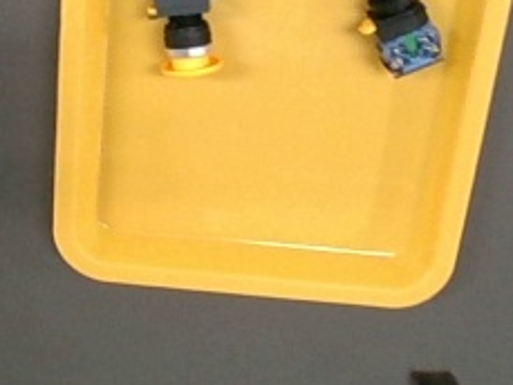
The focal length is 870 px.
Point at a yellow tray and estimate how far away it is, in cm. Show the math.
Location: (301, 173)
Edges: (64, 10), (499, 53)
Size in pixels = √((499 - 64)² + (53 - 10)²) = 437 px
Actual size ≈ 26.2 cm
Depth = focal length · actual size / size in pixels = 870 · 26.2 / 437 = 52.2 cm
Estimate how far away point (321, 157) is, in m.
0.575
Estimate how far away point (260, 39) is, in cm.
54.9
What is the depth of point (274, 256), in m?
0.592
